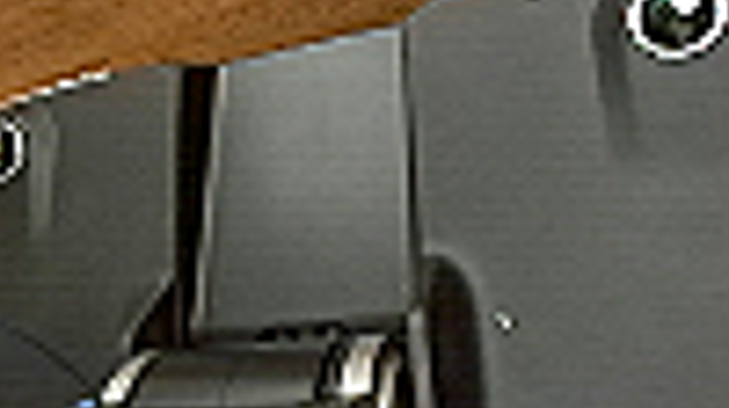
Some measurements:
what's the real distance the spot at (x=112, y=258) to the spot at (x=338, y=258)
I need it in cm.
I'd say 19cm.
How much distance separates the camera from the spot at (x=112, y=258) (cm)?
That's 52cm.
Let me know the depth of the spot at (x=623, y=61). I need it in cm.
42cm from the camera.
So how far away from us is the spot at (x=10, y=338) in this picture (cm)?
It's about 53cm away.
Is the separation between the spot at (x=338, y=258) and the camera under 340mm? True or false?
False.
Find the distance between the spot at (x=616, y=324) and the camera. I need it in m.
Depth: 0.39m.
